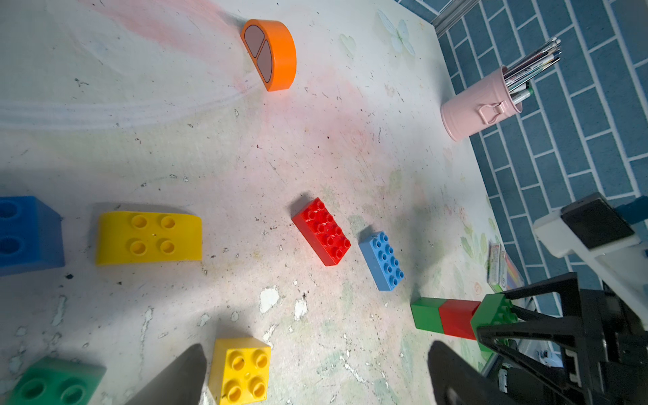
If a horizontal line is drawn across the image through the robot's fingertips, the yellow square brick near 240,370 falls below it.
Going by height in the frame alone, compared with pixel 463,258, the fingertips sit lower.
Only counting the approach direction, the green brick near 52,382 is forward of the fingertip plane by 0.6 centimeters.
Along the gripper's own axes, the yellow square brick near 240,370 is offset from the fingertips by 5.0 centimeters left, 6.2 centimeters down and 2.8 centimeters forward.
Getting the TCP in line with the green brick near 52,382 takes 13.8 centimeters left and 3.6 centimeters down.
